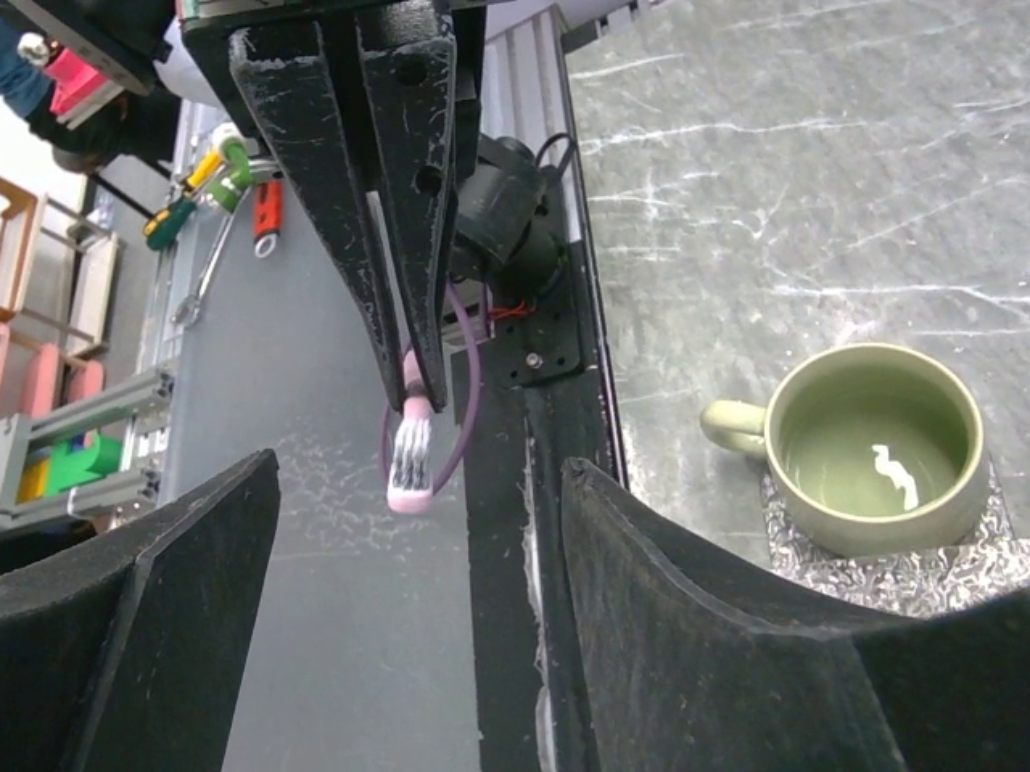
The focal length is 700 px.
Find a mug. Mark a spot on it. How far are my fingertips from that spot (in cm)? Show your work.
Where the fingertips would meet: pixel (415, 470), depth ~ 14.9 cm
Mug: pixel (863, 433), depth ~ 40.8 cm
Forward = object depth - fingertip depth = 40.8 - 14.9 = 25.9 cm
Right of the fingertips ~ 25.3 cm
Down from the fingertips ~ 1.1 cm
Straight-line distance = sqrt(forward**2 + right**2 + down**2) = sqrt(25.9**2 + 25.3**2 + 1.1**2) = 36.2 cm
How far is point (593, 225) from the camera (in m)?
0.572
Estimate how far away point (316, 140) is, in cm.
17.4
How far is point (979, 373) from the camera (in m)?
0.391
